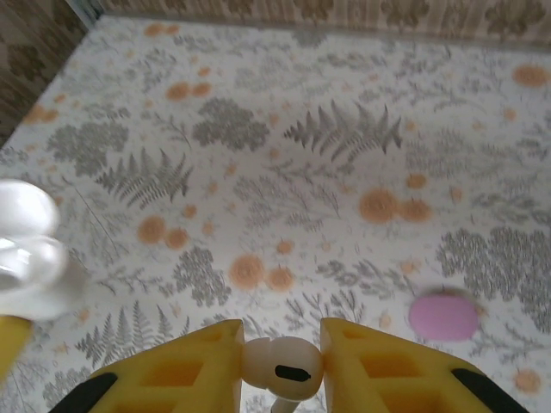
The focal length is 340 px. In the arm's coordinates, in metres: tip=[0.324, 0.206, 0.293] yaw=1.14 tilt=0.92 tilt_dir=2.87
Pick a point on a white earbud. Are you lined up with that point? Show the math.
White earbud: at (284, 365)
Where the gripper would land if lowered straight down: (282, 334)
Gap right in the image ≈ 0.002 m
Gap up in the image ≈ -0.008 m
Image right, in the arm's axes = (cos(yaw), sin(yaw)) = (cos(1.14), sin(1.14)) = (0.418, 0.909)
Image up, in the arm's axes = (-sin(yaw), cos(yaw)) = (-0.909, 0.418)
Move = gap right × image right + gap up × image up = 0.002 × (0.418, 0.909) + (-0.008) × (-0.909, 0.418) = (0.008, -0.002) m
Target = tip + move = (0.324, 0.206) + (0.008, -0.002) = (0.332, 0.204) m
Distance to move = √(0.008² + (-0.002)²) = 0.008 m
Lined up (within 0.02 m)? 0.008 < 0.02, so yes
